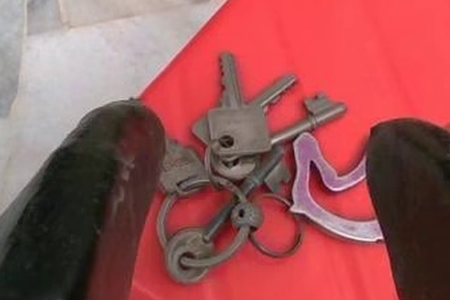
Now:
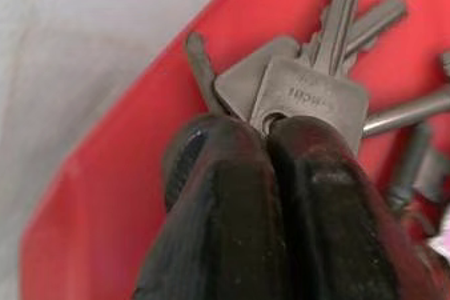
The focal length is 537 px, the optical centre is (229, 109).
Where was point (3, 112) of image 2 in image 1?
out of view
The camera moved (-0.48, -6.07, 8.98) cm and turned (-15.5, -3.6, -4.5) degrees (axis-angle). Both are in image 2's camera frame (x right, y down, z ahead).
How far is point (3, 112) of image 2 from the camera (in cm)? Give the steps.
In image 1: out of view, so can't triangulate
Depth ~ 54.7 cm
